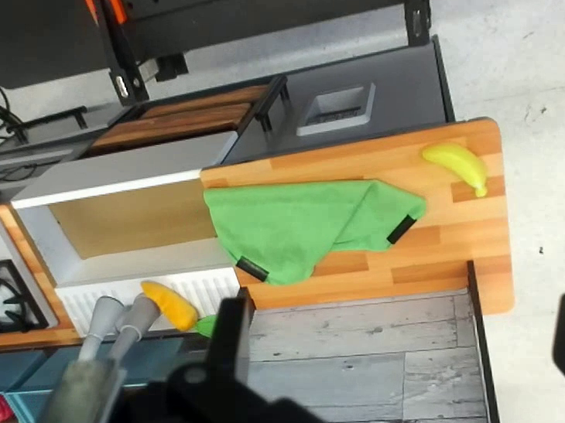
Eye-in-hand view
the green towel, width
=> 11.3 cm
Estimate how far from the lens the green towel is.
=> 76.4 cm
What's the real length of the green towel, longest dimension?
=> 26.6 cm
